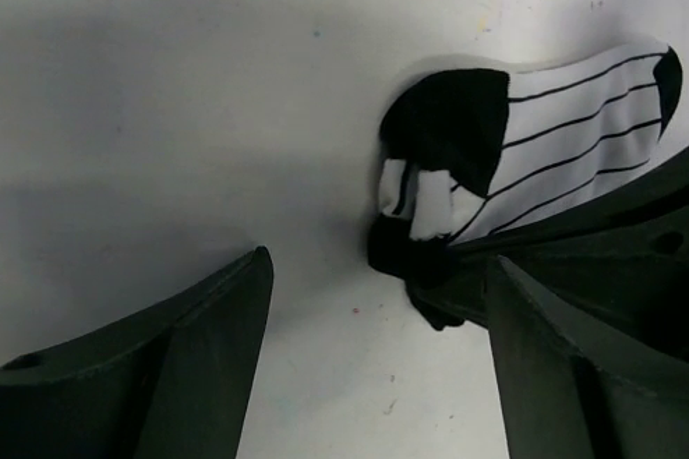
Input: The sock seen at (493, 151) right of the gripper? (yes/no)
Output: yes
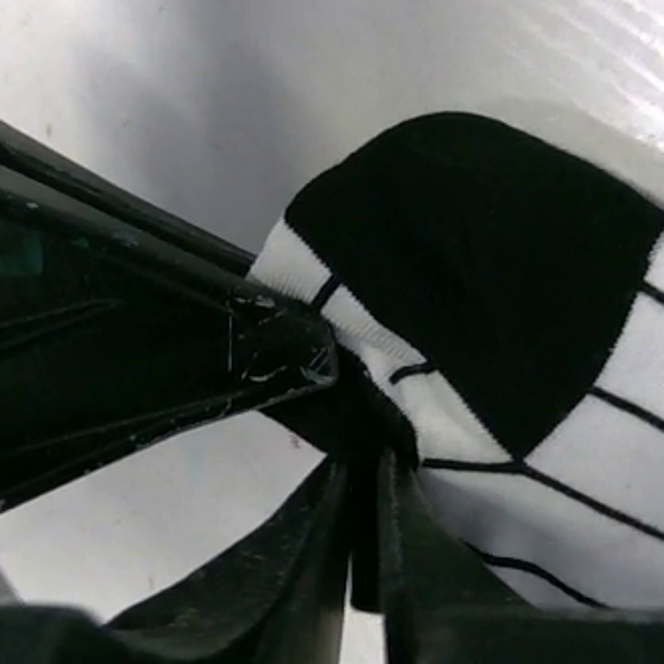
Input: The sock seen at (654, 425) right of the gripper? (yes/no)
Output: yes
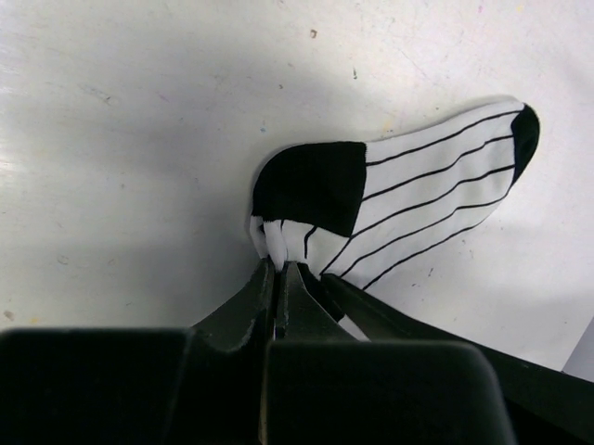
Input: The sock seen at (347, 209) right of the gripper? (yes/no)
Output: yes
